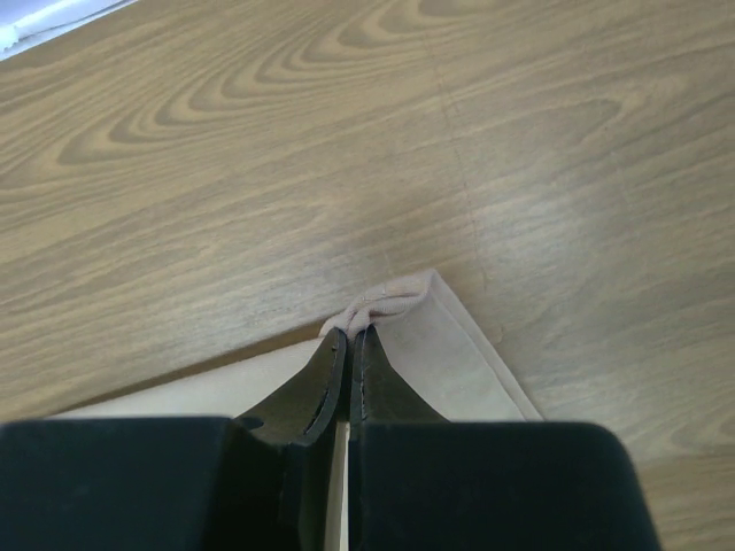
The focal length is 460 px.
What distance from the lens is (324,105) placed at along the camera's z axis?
0.230 m

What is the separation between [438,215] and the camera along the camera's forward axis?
22.6 centimetres

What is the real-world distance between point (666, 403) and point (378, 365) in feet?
0.600

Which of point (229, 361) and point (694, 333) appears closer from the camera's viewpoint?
point (694, 333)

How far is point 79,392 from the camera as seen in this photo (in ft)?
0.864

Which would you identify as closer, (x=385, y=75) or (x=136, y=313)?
(x=385, y=75)

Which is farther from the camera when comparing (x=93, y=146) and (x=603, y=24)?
(x=93, y=146)

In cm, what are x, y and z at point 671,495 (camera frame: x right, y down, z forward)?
(14.7, 10.6, 21.9)

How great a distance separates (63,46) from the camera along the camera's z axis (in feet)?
0.819

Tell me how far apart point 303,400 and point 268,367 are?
6.52 inches

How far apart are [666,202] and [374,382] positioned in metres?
0.188

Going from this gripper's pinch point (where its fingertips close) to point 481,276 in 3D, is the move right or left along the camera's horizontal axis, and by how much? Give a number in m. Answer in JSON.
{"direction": "right", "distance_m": 0.061}

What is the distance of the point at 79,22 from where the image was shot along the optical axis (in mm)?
247

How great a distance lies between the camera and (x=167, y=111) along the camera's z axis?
0.243m

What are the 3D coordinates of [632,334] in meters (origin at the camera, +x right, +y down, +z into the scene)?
(0.126, 0.027, 0.216)

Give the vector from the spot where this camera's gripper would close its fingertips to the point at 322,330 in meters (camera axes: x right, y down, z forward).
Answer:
(-0.019, 0.007, 0.086)

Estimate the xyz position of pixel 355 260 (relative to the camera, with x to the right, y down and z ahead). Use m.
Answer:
(-0.007, -0.010, 0.233)

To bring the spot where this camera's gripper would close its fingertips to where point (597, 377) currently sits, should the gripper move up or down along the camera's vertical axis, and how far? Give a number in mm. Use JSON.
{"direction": "down", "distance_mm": 29}

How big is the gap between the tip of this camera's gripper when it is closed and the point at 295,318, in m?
0.097

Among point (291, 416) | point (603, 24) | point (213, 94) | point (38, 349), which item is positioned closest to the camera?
point (291, 416)

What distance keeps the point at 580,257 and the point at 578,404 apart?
0.237 feet

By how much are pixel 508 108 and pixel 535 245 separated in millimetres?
67

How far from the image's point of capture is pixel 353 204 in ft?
0.760

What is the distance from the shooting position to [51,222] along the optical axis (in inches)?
10.17

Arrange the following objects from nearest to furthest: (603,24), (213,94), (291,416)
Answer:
(291,416)
(603,24)
(213,94)

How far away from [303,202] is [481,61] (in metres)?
0.111

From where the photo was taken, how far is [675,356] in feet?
0.701
